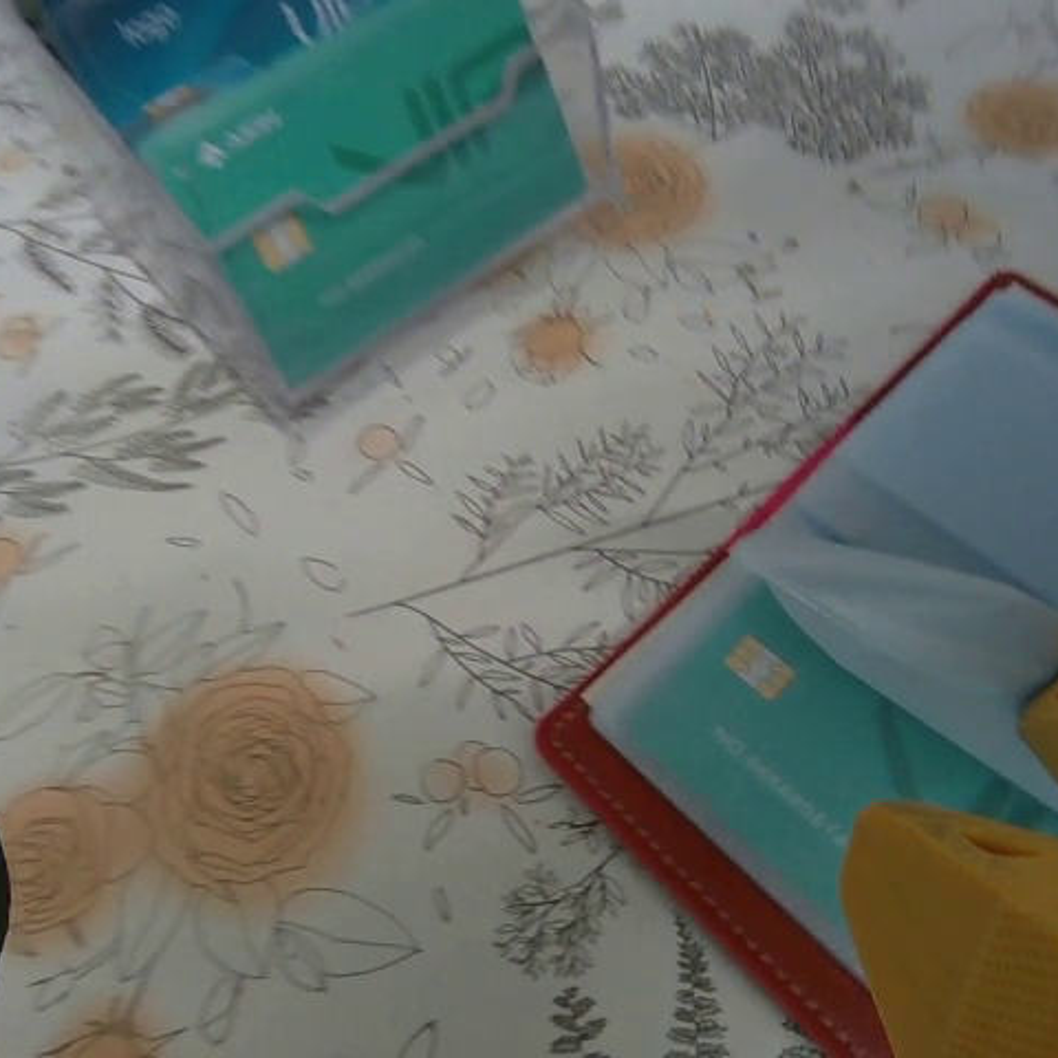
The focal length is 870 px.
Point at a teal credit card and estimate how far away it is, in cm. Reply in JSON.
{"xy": [371, 170], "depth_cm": 18.7}
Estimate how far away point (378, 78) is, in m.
0.18
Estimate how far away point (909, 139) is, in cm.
22.5
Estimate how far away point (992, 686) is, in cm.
13.1
